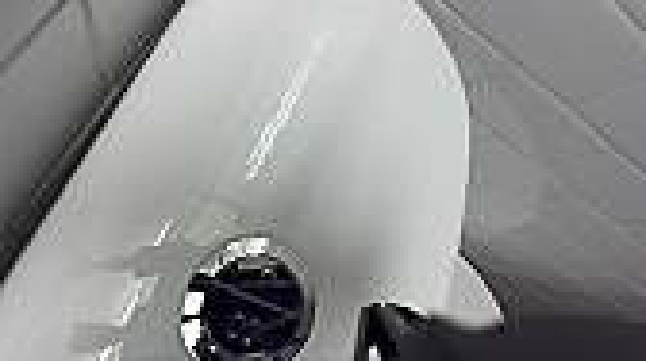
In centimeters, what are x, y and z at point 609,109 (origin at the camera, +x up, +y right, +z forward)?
(7.2, 26.2, 30.6)

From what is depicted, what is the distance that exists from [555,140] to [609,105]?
6.3cm

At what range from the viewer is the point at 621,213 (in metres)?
0.41

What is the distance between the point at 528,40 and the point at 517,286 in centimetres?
58.6

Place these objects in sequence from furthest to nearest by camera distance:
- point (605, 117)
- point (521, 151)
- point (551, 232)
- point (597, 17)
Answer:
point (551, 232) > point (521, 151) > point (605, 117) > point (597, 17)

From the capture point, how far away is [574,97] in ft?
1.02

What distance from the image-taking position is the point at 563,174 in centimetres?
40.0

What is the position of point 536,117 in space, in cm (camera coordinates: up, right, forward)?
(7.4, 22.2, 34.8)

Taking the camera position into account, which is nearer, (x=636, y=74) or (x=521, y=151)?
(x=636, y=74)

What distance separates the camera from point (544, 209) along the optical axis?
1.544 ft

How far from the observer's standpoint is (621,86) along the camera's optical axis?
28.5 cm

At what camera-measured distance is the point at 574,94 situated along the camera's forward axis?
1.013 ft

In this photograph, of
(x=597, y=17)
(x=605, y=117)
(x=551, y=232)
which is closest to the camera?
(x=597, y=17)

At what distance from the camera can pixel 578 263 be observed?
55.2 cm

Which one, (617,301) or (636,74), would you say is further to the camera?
(617,301)

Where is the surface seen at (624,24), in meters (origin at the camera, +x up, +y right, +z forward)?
(0.120, 0.223, 0.248)

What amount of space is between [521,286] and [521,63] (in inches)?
22.03

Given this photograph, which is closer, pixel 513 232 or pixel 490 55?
pixel 490 55

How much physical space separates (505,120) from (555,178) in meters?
0.11

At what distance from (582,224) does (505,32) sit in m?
0.32

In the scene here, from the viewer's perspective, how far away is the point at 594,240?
18.99 inches

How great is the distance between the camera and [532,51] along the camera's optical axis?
0.965 ft

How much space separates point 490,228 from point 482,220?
0.089ft
